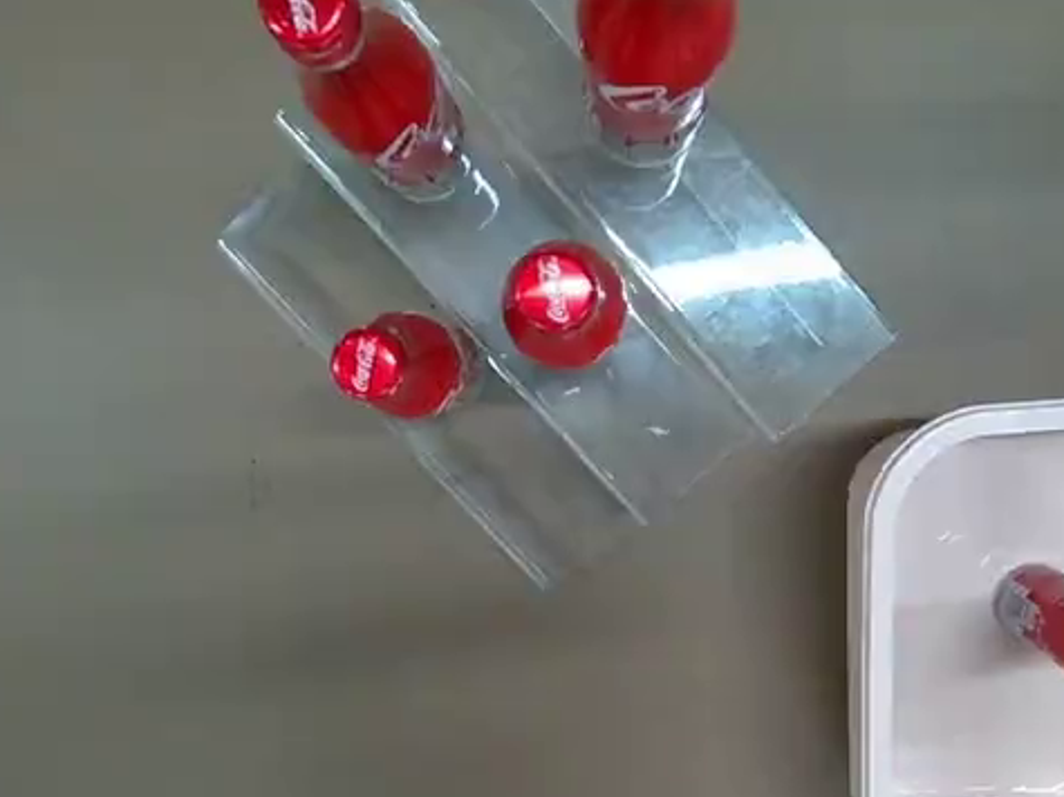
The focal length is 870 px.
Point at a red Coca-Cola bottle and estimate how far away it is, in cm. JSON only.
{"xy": [655, 43], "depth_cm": 26.3}
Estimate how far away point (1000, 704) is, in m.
0.599
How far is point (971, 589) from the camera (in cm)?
58.3
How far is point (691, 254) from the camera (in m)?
0.417
